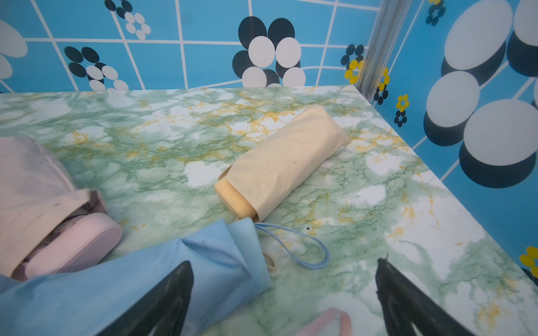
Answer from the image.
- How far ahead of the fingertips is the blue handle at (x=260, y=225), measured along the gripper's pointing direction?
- 3.1 in
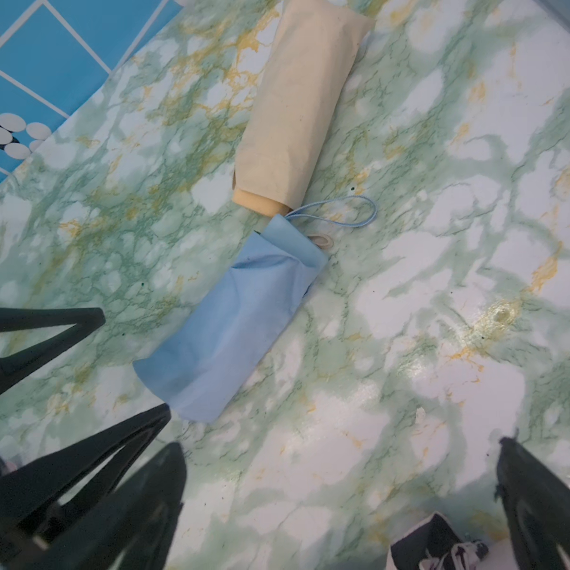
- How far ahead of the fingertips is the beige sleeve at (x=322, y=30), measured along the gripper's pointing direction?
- 12.6 in
